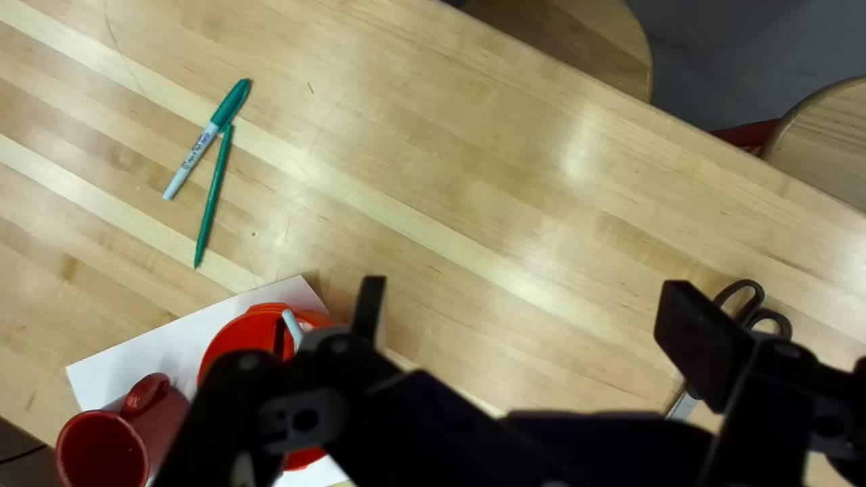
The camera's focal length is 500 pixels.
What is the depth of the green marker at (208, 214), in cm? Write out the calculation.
True size ≈ 14.4 cm
Opposite edges: (196, 267), (230, 124)
Apparent size = √((230 − 196)² + (267 − 124)²) = 147 px
Distance from the camera = focal length × true size / apparent size = 500 × 14.4 / 147 = 49.0 cm
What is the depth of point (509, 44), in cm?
44.0
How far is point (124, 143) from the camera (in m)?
0.490
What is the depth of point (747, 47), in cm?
117.5
